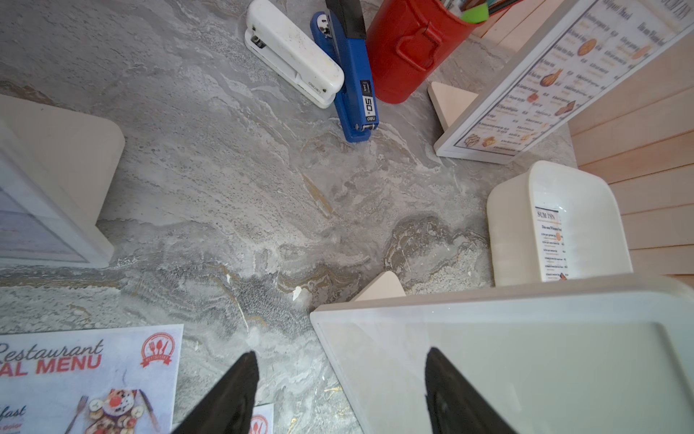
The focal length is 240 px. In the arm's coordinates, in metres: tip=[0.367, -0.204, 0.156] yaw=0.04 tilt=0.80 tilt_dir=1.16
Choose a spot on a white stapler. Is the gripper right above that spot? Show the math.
White stapler: pixel (297, 56)
Going straight down, the gripper lands at: (277, 316)
Offset right in the picture ≈ -0.002 m
Offset up in the picture ≈ 0.223 m
Picture right, in the arm's axes = (cos(yaw), sin(yaw)) = (cos(0.04), sin(0.04)) = (0.999, 0.040)
Picture up, in the arm's axes = (-sin(yaw), cos(yaw)) = (-0.040, 0.999)
Move = offset right × picture right + offset up × picture up = -0.002 × (0.999, 0.040) + 0.223 × (-0.040, 0.999) = (-0.011, 0.223) m
New position = tip + move = (0.367, -0.204) + (-0.011, 0.223) = (0.356, 0.019) m
Length of the move = √((-0.011)² + 0.223²) = 0.223 m
Lined up (within 0.02 m)? 0.223 ≥ 0.02, so no
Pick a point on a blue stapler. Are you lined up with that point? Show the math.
Blue stapler: pixel (355, 86)
Going straight down, the gripper lands at: (277, 316)
Offset right in the picture ≈ 0.057 m
Offset up in the picture ≈ 0.210 m
Picture right, in the arm's axes = (cos(yaw), sin(yaw)) = (cos(0.04), sin(0.04)) = (0.999, 0.040)
Picture up, in the arm's axes = (-sin(yaw), cos(yaw)) = (-0.040, 0.999)
Move = offset right × picture right + offset up × picture up = 0.057 × (0.999, 0.040) + 0.210 × (-0.040, 0.999) = (0.049, 0.212) m
New position = tip + move = (0.367, -0.204) + (0.049, 0.212) = (0.416, 0.008) m
Length of the move = √(0.049² + 0.212²) = 0.218 m
Lined up (within 0.02 m)? 0.218 ≥ 0.02, so no
